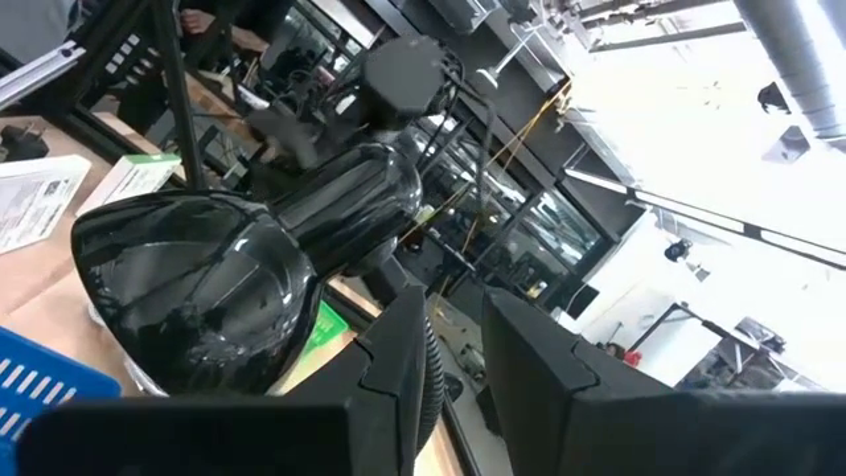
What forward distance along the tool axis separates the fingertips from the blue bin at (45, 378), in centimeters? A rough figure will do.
10 cm
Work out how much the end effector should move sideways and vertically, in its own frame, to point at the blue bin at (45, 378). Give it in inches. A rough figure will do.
9 in left; 4 in down
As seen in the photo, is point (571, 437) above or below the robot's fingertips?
below
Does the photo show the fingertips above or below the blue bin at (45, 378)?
above
